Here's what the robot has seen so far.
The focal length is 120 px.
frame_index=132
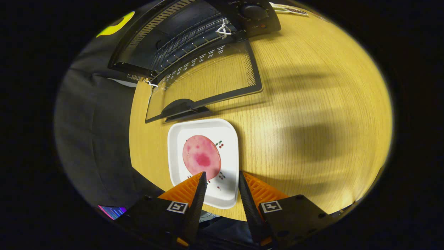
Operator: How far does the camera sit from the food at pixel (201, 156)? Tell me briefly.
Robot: 17.8 cm, roughly.
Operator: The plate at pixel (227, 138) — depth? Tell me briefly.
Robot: About 16.2 cm from the camera.
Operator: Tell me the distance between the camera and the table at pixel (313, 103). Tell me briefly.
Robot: It's roughly 10.5 cm from the lens.
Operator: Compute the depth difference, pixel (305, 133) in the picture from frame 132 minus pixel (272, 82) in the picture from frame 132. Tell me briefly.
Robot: Depth difference is -2.3 cm.
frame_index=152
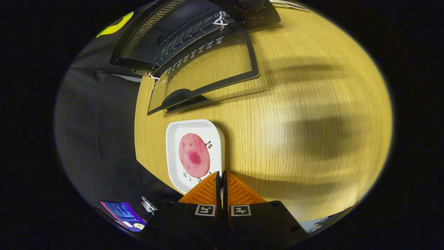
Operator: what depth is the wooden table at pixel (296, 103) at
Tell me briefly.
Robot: Maybe 10.8 cm.
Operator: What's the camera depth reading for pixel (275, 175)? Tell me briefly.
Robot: About 12.0 cm from the camera.
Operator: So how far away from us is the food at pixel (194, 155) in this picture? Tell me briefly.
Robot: Estimated at 18.1 cm.
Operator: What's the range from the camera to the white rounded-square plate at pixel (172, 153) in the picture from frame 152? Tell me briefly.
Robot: About 21.2 cm from the camera.
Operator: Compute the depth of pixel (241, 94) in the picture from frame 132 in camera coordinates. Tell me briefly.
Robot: The depth is 10.6 cm.
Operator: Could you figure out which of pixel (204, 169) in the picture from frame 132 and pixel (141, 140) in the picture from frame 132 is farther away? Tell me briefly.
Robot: That's pixel (141, 140) in the picture from frame 132.
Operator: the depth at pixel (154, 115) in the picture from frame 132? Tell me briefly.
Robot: 20.8 cm, roughly.
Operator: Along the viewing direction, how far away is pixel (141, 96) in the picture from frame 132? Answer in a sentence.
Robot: The camera is 40.0 cm from pixel (141, 96) in the picture from frame 132.
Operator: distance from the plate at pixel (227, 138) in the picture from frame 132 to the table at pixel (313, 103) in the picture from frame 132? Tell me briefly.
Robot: approx 12.9 cm
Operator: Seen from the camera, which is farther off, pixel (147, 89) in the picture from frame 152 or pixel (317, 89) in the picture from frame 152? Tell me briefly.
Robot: Pixel (147, 89) in the picture from frame 152 is more distant.
